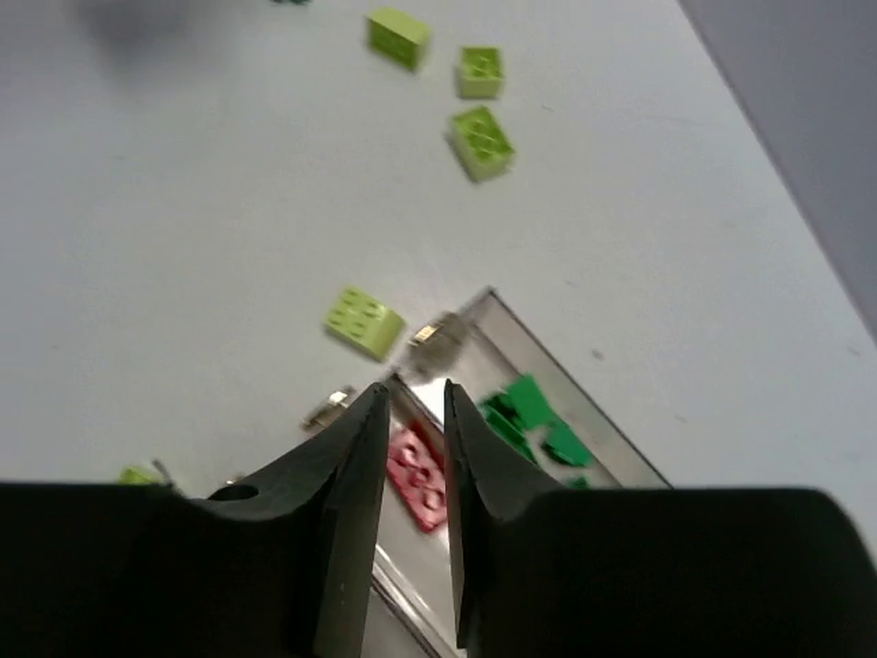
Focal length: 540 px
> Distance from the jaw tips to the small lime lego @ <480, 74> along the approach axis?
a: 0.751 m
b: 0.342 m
b
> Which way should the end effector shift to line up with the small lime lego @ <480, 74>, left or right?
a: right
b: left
a
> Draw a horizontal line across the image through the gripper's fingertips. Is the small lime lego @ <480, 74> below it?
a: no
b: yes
a
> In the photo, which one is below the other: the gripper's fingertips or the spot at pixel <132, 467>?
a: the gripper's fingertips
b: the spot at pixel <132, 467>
b
